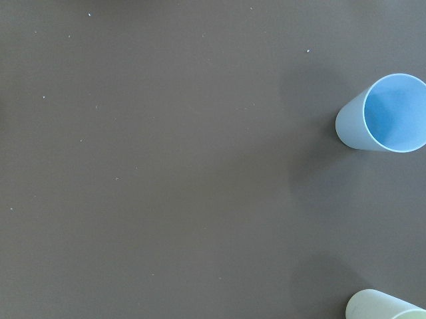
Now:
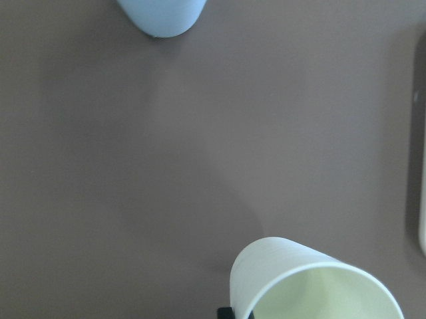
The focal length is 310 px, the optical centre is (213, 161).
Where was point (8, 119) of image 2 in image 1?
[273, 210]
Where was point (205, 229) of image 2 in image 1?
[398, 267]
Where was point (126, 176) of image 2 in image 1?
[346, 238]
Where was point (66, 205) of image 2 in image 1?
[312, 260]
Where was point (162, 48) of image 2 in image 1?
[358, 155]
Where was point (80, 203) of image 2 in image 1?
[320, 258]
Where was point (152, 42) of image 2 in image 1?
[352, 152]
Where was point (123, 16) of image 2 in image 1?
[333, 139]
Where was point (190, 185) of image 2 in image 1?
[385, 240]
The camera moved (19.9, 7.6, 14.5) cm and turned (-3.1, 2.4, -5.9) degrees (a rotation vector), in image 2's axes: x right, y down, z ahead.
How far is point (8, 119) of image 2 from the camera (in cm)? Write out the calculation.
Match in image 1: (273, 210)
Lens distortion: small
Without the rotation = (273, 210) rotated by (3.1, -2.4, 5.9) degrees = (255, 198)
Shift in x = 255 - 8 = 247 px
Pixels from centre = 255 - 213 = 42 px
Depth = (focal length × move right - pixels from centre × move ahead) / shift = (310 × 19.9 - 42 × 14.5) / 247 = (6169 - 609) / 247 = 5560 / 247 = 22.5 cm
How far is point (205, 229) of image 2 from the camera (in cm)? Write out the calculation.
Match in image 1: (398, 267)
Lens distortion: small
Without the rotation = (398, 267) rotated by (3.1, -2.4, 5.9) degrees = (367, 263)
Shift in x = 367 - 205 = 162 px
Pixels from centre = 367 - 213 = 154 px
Depth = (focal length × move right - pixels from centre × move ahead) / shift = (310 × 19.9 - 154 × 14.5) / 162 = (6169 - 2233) / 162 = 3936 / 162 = 24.3 cm
